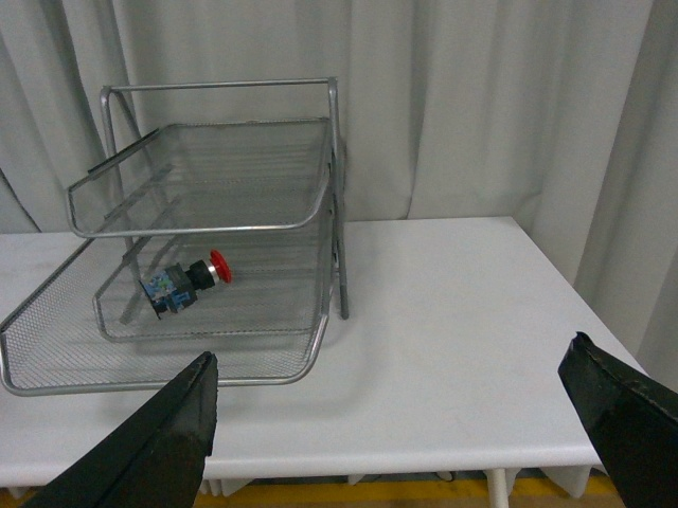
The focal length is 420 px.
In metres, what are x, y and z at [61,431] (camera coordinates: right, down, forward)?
(-0.263, 0.163, 0.395)

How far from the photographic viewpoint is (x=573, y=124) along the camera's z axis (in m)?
0.63

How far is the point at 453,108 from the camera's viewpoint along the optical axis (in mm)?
642

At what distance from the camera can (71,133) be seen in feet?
2.08

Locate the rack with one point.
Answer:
(235,313)

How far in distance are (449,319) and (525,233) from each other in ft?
1.10

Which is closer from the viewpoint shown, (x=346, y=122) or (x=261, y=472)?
(x=261, y=472)

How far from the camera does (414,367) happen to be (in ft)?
1.49

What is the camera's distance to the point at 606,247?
0.72 meters

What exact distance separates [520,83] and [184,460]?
0.69 meters

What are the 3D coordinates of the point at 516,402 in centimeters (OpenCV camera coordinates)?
(17.3, 14.1, 41.0)

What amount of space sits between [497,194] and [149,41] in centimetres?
59.1

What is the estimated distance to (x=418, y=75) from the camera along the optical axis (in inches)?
24.78

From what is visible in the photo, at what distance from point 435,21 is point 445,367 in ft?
1.52

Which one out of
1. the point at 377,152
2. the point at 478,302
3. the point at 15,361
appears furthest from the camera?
the point at 377,152

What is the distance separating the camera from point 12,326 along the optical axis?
336mm

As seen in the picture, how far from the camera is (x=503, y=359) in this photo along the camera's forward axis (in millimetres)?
462

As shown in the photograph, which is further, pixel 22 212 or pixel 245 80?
pixel 22 212
